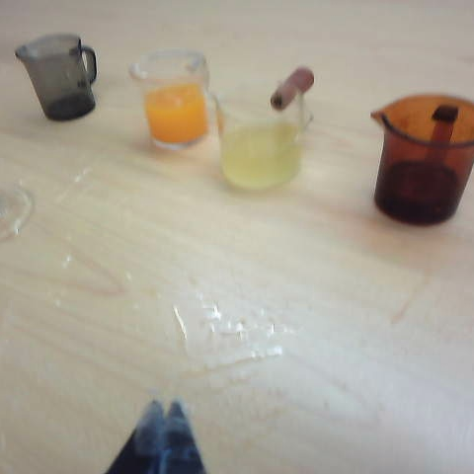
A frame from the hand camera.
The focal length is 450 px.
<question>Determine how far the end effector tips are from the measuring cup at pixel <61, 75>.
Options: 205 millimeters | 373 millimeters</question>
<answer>373 millimeters</answer>
